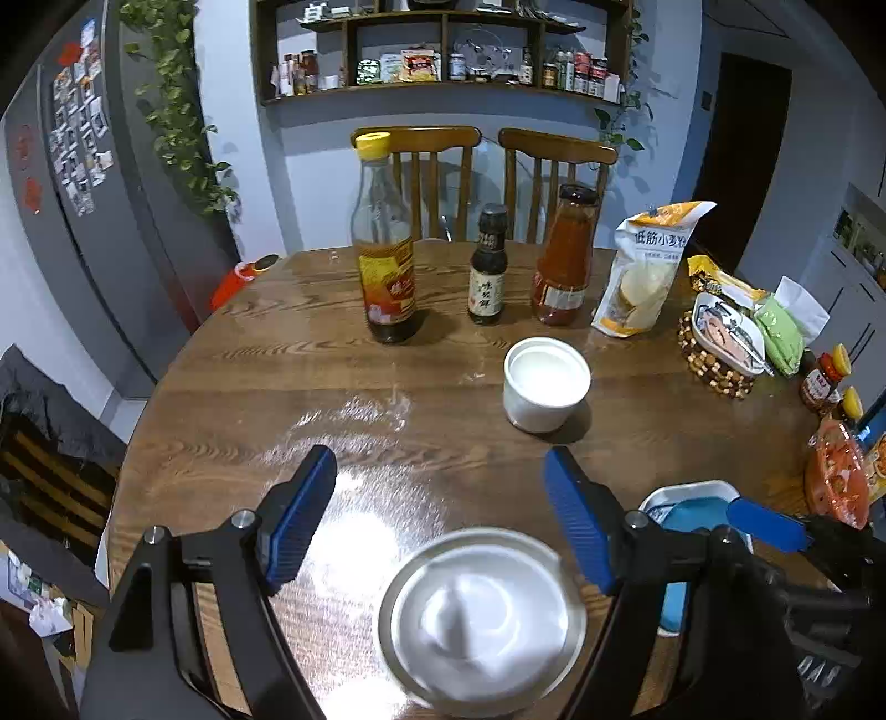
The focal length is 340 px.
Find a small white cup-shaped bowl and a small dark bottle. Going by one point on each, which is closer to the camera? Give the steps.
Small white cup-shaped bowl: at (546, 384), depth ≈ 32.4 cm
Small dark bottle: at (488, 266), depth ≈ 38.0 cm
Comparison: 32.4 < 38.0
Closer: small white cup-shaped bowl
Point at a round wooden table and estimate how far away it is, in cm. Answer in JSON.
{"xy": [331, 387], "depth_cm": 37.1}
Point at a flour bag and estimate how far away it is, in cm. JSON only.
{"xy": [645, 272], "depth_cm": 36.1}
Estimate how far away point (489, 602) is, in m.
0.22
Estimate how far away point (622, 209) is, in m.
1.31
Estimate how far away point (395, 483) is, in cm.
29.6
